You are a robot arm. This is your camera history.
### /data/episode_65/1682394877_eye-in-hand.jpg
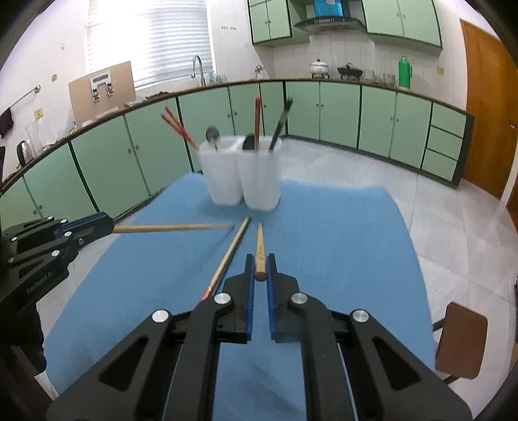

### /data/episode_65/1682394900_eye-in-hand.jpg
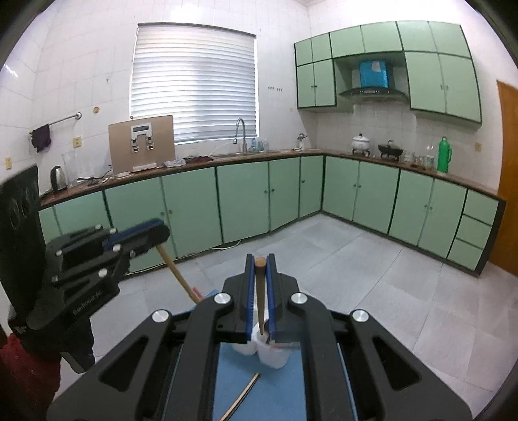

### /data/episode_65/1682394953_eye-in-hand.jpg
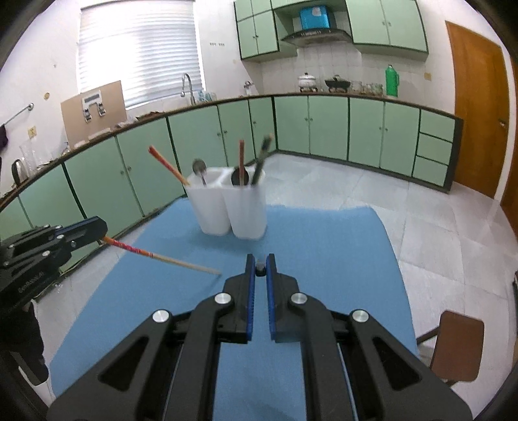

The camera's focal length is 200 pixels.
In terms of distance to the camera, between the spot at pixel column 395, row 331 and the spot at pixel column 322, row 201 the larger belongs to the spot at pixel column 322, row 201.
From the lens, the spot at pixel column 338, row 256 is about 332 millimetres away.
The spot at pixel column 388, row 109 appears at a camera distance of 1362 millimetres.
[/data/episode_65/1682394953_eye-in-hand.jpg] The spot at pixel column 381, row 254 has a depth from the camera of 315 millimetres.
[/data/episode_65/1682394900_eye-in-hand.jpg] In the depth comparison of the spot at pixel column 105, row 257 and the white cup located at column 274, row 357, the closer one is the spot at pixel column 105, row 257.
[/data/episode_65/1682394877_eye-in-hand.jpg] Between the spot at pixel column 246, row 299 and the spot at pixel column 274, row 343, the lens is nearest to the spot at pixel column 246, row 299.
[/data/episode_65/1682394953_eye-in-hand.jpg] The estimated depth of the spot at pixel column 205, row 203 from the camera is 361 millimetres.
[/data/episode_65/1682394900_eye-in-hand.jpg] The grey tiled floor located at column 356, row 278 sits 1297 millimetres from the camera.
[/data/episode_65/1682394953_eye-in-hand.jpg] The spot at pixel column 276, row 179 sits 1832 millimetres from the camera.
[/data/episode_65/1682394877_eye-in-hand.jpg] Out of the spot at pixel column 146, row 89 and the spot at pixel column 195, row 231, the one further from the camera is the spot at pixel column 146, row 89.
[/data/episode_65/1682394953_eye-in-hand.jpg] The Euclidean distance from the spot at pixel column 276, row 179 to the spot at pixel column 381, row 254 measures 1568 millimetres.
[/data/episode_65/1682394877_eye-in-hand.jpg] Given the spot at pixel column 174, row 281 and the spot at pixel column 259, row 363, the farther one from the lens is the spot at pixel column 174, row 281.
